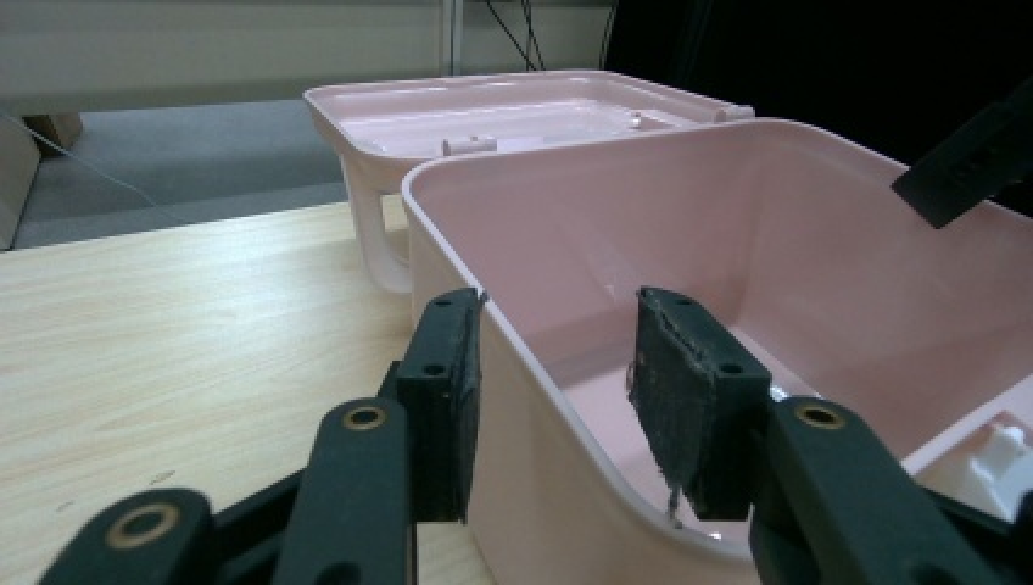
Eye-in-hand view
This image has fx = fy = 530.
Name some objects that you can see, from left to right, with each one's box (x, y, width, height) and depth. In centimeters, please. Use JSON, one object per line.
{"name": "cardboard box", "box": [24, 115, 59, 41], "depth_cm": 167.7}
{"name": "pink plastic storage box", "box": [305, 71, 448, 221], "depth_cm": 30.8}
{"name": "pink plastic storage box", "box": [402, 119, 631, 466], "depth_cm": 27.5}

